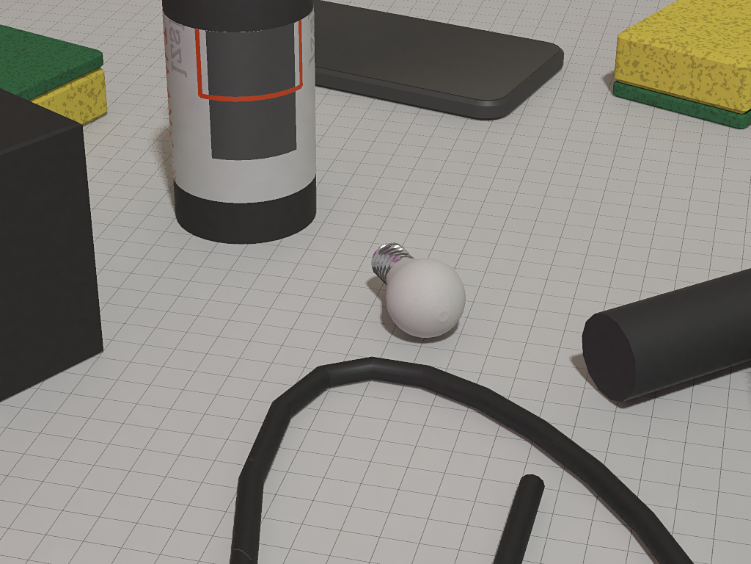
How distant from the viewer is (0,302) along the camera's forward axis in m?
0.42

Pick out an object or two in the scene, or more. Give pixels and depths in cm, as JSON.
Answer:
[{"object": "phone", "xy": [427, 62], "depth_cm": 63.0}]

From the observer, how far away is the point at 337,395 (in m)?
0.43

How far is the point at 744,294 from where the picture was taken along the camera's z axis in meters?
0.43

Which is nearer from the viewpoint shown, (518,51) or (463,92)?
(463,92)

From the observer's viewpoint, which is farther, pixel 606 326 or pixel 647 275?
pixel 647 275

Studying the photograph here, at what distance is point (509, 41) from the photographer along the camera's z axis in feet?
2.13

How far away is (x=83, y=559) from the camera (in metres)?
0.37

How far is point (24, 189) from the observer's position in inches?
16.10

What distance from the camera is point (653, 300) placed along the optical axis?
428 mm

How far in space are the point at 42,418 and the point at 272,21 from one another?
0.462 ft

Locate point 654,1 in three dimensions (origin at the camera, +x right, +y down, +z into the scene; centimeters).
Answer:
(12.9, -12.9, 72.1)

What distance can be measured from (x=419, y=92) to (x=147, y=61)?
122 millimetres

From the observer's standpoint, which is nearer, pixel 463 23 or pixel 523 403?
pixel 523 403

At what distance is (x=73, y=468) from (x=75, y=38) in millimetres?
316

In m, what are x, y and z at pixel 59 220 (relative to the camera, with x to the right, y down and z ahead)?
(-0.085, -0.016, 0.422)

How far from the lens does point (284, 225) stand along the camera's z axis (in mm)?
512

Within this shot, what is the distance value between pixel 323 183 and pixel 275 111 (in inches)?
2.52
